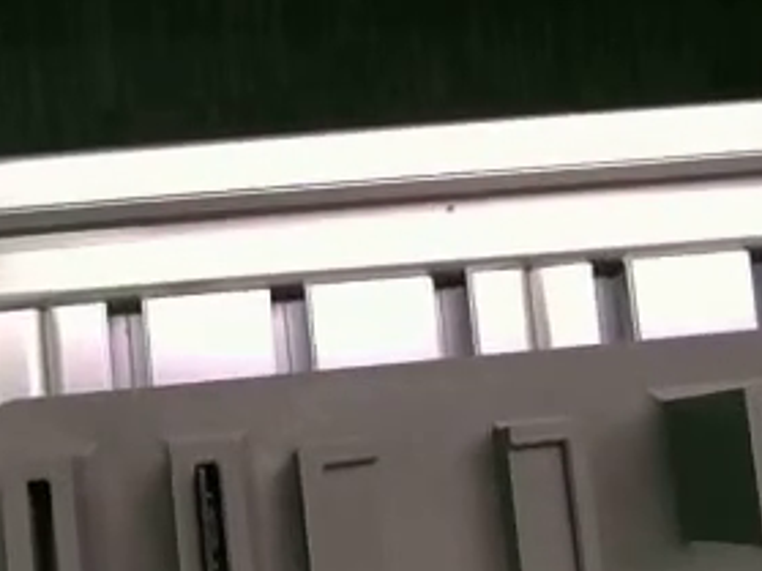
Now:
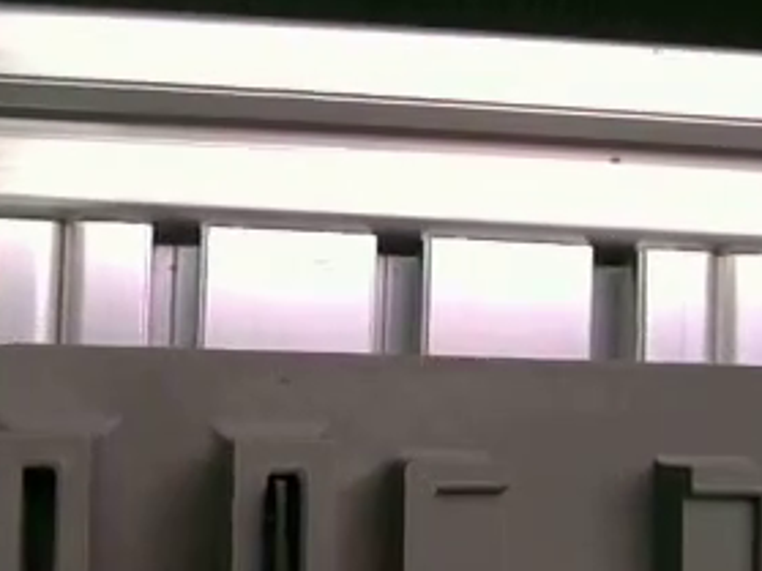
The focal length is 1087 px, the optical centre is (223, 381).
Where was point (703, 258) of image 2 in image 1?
[517, 273]
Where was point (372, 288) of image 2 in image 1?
[272, 327]
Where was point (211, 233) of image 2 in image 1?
[149, 303]
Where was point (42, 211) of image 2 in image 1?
[25, 303]
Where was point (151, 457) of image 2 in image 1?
[121, 468]
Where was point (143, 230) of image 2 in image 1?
[99, 307]
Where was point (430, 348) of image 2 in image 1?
[318, 365]
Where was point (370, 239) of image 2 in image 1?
[264, 292]
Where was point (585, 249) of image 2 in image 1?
[426, 279]
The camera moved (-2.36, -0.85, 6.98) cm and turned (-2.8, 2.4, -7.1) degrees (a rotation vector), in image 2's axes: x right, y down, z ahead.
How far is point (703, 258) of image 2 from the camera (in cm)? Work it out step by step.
Same point in image 1: (517, 273)
Lens distortion: small
Without the rotation = (517, 273) rotated by (2.8, -2.4, 7.1) degrees = (484, 255)
Parallax in x = 484 - 703 = -219 px
Pixels from centre = 484 - 223 = 261 px
Depth = (focal length × move right - pixels from centre × move ahead) / parallax = (1087 × (-2.36) - 261 × 6.98) / (-219) = (-2565.32 - 1821.78) / (-219) = -4387.1 / (-219) = 20.0 cm
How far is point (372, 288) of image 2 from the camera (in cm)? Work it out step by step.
Same point in image 1: (272, 327)
Lens distortion: small
Without the rotation = (272, 327) rotated by (2.8, -2.4, 7.1) degrees = (236, 277)
Parallax in x = 236 - 372 = -136 px
Pixels from centre = 236 - 223 = 13 px
Depth = (focal length × move right - pixels from centre × move ahead) / parallax = (1087 × (-2.36) - 13 × 6.98) / (-136) = (-2565.32 - 90.74) / (-136) = -2656.06 / (-136) = 19.5 cm
